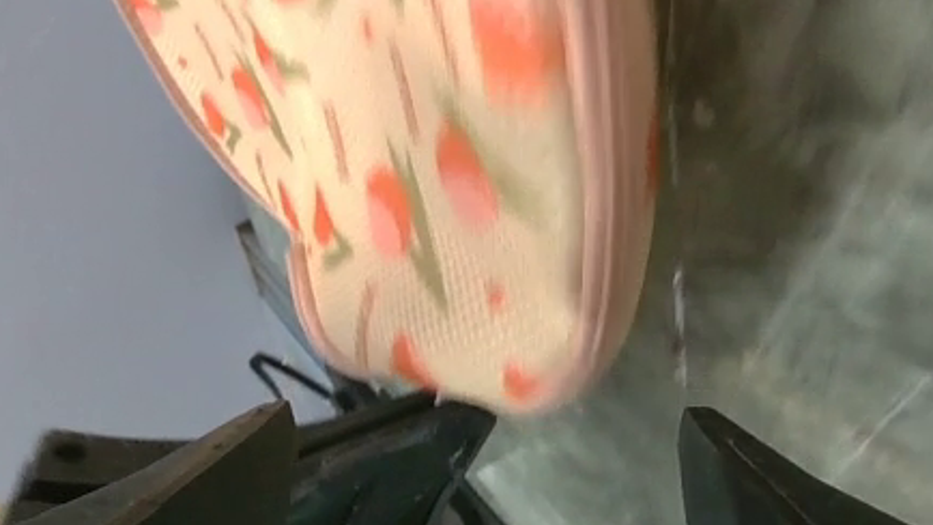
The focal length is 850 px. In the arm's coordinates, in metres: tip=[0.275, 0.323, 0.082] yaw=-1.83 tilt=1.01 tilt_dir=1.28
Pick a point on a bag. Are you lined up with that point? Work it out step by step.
Bag: at (489, 257)
Spot straight below the gripper: (586, 370)
Gap right in the image ≈ -0.029 m
Gap up in the image ≈ 0.007 m
Image right, in the arm's axes = (cos(yaw), sin(yaw)) = (cos(-1.83), sin(-1.83)) = (-0.256, -0.967)
Image up, in the arm's axes = (-sin(yaw), cos(yaw)) = (0.967, -0.256)
Move = gap right · image right + gap up · image up = -0.029 · (-0.256, -0.967) + 0.007 · (0.967, -0.256) = (0.014, 0.026) m
Goal = tip + move = (0.275, 0.323) + (0.014, 0.026) = (0.289, 0.349) m
Distance to move = √(0.014² + 0.026²) = 0.030 m
Lined up (within 0.02 m)? 0.030 ≥ 0.02, so no
